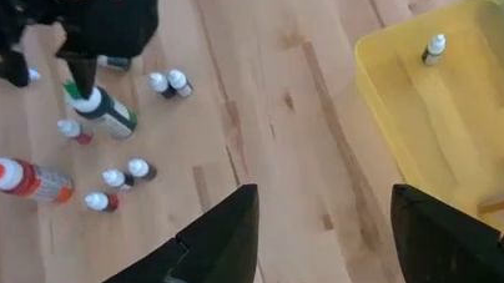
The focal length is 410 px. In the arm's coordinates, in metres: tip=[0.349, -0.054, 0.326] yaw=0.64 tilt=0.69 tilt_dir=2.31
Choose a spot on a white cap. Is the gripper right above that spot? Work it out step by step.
White cap: pixel (95, 200)
Going straight down, the gripper lands at: (330, 257)
Gap right in the image ≈ -0.237 m
Gap up in the image ≈ 0.052 m
Image right, in the arm's axes = (cos(yaw), sin(yaw)) = (cos(0.64), sin(0.64)) = (0.802, 0.597)
Image up, in the arm's axes = (-sin(yaw), cos(yaw)) = (-0.597, 0.802)
Move = gap right × image right + gap up × image up = -0.237 × (0.802, 0.597) + 0.052 × (-0.597, 0.802) = (-0.221, -0.100) m
Target = tip + move = (0.349, -0.054) + (-0.221, -0.100) = (0.128, -0.154) m
Length of the move = √((-0.221)² + (-0.100)²) = 0.243 m
Lined up (within 0.02 m)? 0.243 ≥ 0.02, so no
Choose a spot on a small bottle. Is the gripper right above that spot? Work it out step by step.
Small bottle: pixel (74, 129)
Going straight down, the gripper lands at: (330, 257)
Gap right in the image ≈ -0.276 m
Gap up in the image ≈ 0.131 m
Image right, in the arm's axes = (cos(yaw), sin(yaw)) = (cos(0.64), sin(0.64)) = (0.802, 0.597)
Image up, in the arm's axes = (-sin(yaw), cos(yaw)) = (-0.597, 0.802)
Move = gap right × image right + gap up × image up = -0.276 × (0.802, 0.597) + 0.131 × (-0.597, 0.802) = (-0.300, -0.060) m
Target = tip + move = (0.349, -0.054) + (-0.300, -0.060) = (0.049, -0.114) m
Length of the move = √((-0.300)² + (-0.060)²) = 0.306 m
Lined up (within 0.02 m)? 0.306 ≥ 0.02, so no
